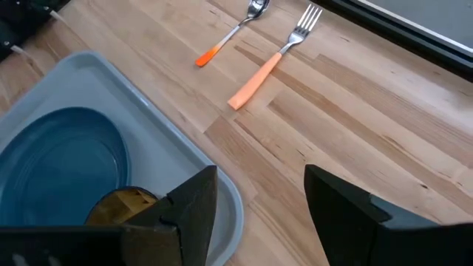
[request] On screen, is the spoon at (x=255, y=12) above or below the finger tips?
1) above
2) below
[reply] 1) above
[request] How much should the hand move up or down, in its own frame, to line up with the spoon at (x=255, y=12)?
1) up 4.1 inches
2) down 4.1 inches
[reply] 1) up 4.1 inches
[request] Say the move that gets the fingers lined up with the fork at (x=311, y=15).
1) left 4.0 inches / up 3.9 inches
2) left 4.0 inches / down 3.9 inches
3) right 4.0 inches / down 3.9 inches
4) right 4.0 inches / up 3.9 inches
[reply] 4) right 4.0 inches / up 3.9 inches
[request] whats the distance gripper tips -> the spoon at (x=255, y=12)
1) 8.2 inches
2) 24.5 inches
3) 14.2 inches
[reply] 3) 14.2 inches
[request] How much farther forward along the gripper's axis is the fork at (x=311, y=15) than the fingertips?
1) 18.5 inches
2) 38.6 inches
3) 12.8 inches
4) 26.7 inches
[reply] 3) 12.8 inches
